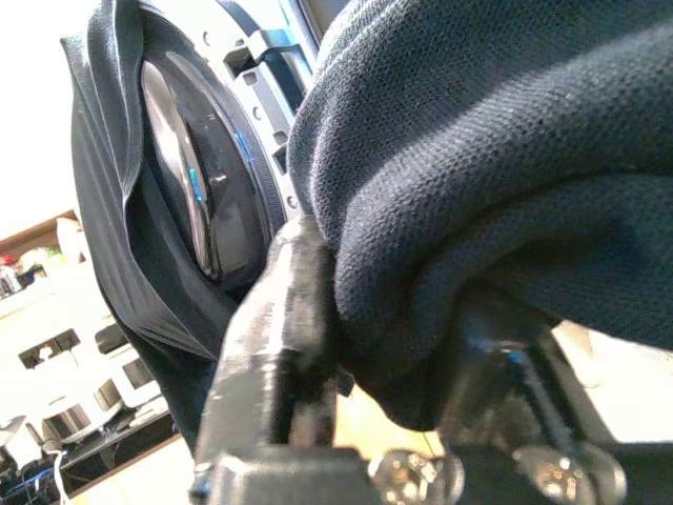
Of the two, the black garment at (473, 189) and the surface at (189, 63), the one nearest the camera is the black garment at (473, 189).
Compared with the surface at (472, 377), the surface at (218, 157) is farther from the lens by 12.4 inches.
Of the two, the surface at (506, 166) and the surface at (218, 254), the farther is the surface at (218, 254).
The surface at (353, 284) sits 2.4 inches from the camera.
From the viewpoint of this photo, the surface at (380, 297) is 2.4 inches away.
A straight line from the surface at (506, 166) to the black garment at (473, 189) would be 0.2 inches long.
